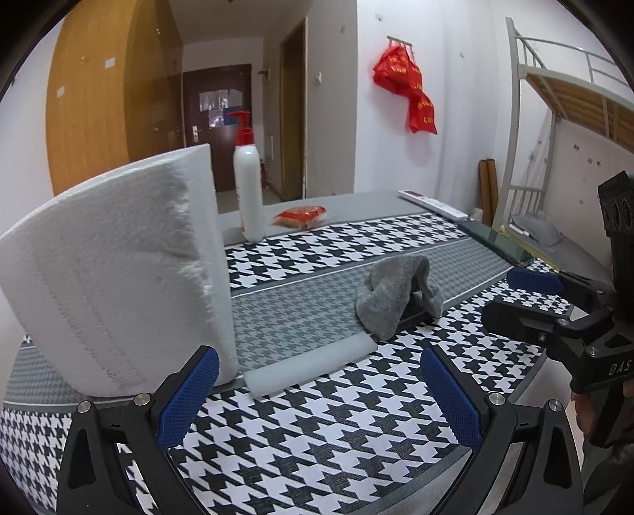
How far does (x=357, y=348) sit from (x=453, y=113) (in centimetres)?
199.3

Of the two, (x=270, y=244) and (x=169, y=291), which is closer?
(x=169, y=291)

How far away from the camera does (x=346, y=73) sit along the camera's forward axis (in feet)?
3.572

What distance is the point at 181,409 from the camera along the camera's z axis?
6.8cm

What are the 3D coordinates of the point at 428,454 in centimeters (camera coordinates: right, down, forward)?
(7.4, 12.1, 11.9)

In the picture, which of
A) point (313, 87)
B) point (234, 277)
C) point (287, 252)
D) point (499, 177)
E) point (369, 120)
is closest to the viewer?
point (234, 277)

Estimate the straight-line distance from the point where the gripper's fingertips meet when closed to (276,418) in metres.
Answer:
0.074

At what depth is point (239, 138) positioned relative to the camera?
0.962ft

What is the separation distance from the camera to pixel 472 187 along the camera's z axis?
1.820 m

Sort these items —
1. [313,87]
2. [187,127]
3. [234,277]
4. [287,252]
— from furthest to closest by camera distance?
[187,127] > [313,87] > [287,252] > [234,277]

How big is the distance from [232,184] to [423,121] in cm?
305.8

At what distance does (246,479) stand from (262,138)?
3935mm

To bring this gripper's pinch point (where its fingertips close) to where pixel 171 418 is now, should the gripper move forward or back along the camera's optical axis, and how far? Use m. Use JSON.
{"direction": "back", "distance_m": 0.070}

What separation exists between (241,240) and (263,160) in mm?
3563

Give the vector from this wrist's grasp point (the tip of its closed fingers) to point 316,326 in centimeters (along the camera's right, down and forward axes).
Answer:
(-0.2, 1.3, 9.4)

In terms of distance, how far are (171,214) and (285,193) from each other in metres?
2.901

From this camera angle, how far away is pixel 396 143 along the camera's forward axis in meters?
1.330

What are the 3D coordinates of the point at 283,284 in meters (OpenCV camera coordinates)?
(-0.041, 0.010, 0.278)

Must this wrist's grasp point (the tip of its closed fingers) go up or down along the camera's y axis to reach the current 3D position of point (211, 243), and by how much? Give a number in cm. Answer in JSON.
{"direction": "up", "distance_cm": 5.8}

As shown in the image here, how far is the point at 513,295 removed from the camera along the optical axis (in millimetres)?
255

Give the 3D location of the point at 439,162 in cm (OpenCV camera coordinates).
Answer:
(91.2, -85.6, 154.0)

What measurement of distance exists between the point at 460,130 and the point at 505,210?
79.9cm

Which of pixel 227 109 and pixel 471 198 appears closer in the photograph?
pixel 471 198

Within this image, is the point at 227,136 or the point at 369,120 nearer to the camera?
the point at 369,120

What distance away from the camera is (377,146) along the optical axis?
130.0 centimetres

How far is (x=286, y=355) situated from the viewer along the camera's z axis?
0.648ft

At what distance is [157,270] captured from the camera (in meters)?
0.103
